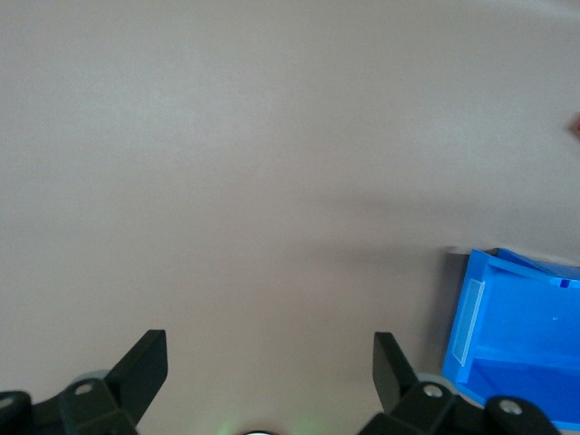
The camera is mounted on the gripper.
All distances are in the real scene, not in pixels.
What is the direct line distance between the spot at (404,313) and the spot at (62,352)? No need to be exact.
About 653 mm, straight-line.
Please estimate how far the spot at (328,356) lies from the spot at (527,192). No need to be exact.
Roughly 465 mm in a straight line.
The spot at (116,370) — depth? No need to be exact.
Estimated at 117 mm.
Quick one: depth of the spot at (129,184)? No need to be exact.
The spot at (129,184) sits about 603 mm away.
